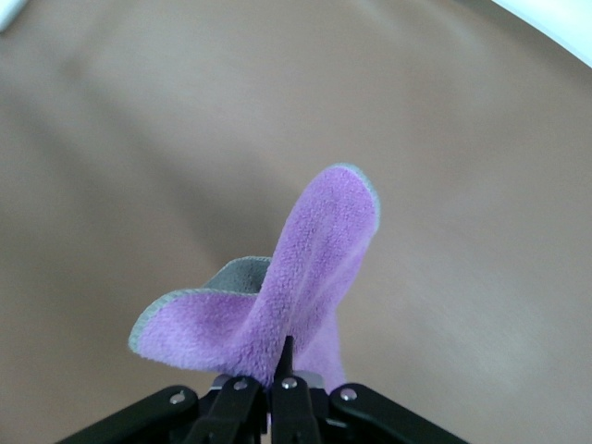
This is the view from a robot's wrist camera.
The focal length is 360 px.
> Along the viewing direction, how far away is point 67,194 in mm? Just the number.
494
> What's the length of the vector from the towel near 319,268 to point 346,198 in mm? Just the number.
36
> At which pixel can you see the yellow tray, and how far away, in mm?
no yellow tray in this image
